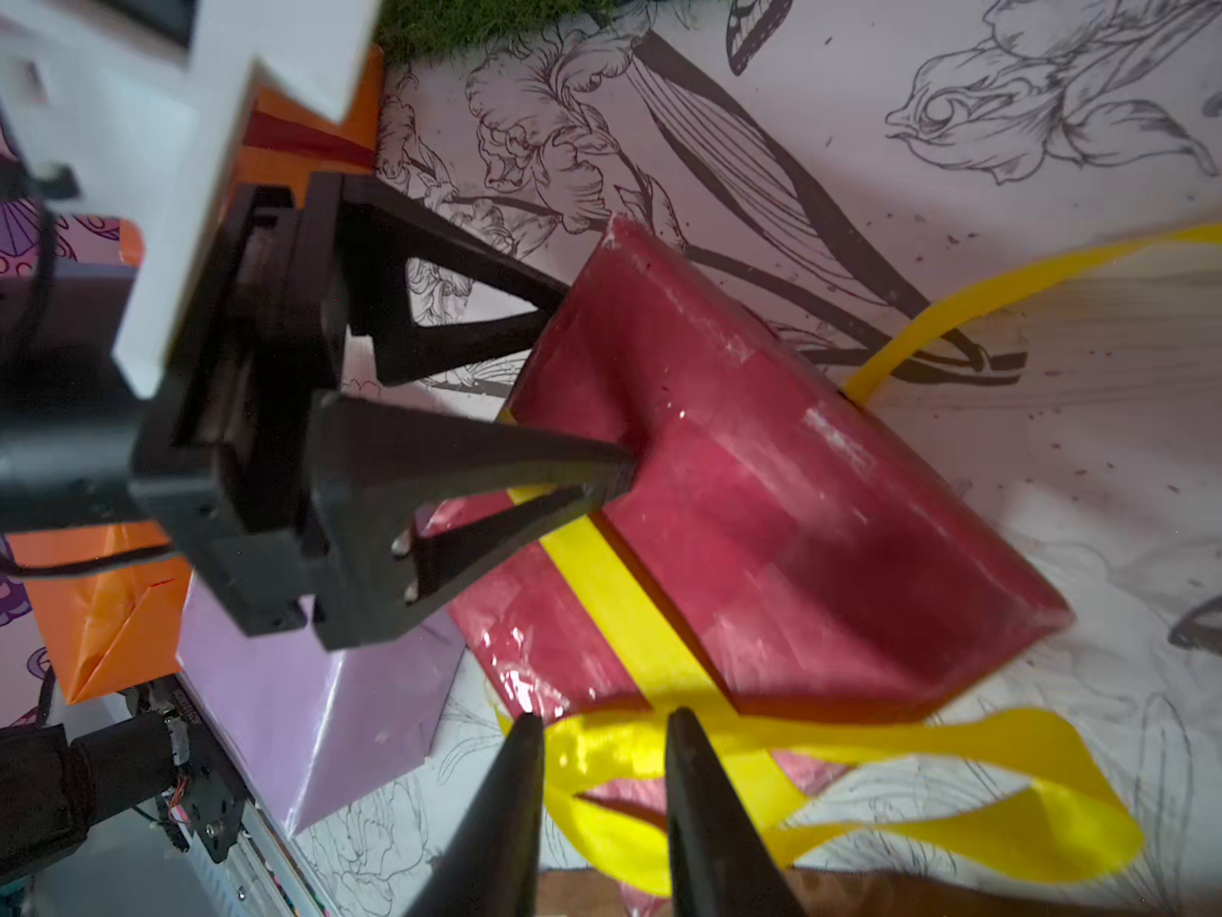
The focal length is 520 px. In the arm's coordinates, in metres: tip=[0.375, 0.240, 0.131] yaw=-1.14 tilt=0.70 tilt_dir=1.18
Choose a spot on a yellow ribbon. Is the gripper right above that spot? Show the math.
Yellow ribbon: pixel (620, 588)
Spot straight below the gripper: (689, 664)
Gap right in the image ≈ -0.020 m
Gap up in the image ≈ 0.017 m
Image right, in the arm's axes = (cos(yaw), sin(yaw)) = (cos(-1.14), sin(-1.14)) = (0.418, -0.909)
Image up, in the arm's axes = (-sin(yaw), cos(yaw)) = (0.909, 0.418)
Move = gap right × image right + gap up × image up = -0.020 × (0.418, -0.909) + 0.017 × (0.909, 0.418) = (0.007, 0.025) m
Goal = tip + move = (0.375, 0.240) + (0.007, 0.025) = (0.382, 0.265) m
Length of the move = √(0.007² + 0.025²) = 0.026 m
Lined up (within 0.02 m)? 0.026 ≥ 0.02, so no
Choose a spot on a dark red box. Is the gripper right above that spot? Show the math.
Dark red box: pixel (795, 493)
Spot straight below the gripper: (689, 664)
Gap right in the image ≈ 0.026 m
Gap up in the image ≈ 0.043 m
Image right, in the arm's axes = (cos(yaw), sin(yaw)) = (cos(-1.14), sin(-1.14)) = (0.418, -0.909)
Image up, in the arm's axes = (-sin(yaw), cos(yaw)) = (0.909, 0.418)
Move = gap right × image right + gap up × image up = 0.026 × (0.418, -0.909) + 0.043 × (0.909, 0.418) = (0.050, -0.006) m
Goal = tip + move = (0.375, 0.240) + (0.050, -0.006) = (0.425, 0.234) m
Length of the move = √(0.050² + (-0.006)²) = 0.050 m
Lined up (within 0.02 m)? 0.050 ≥ 0.02, so no
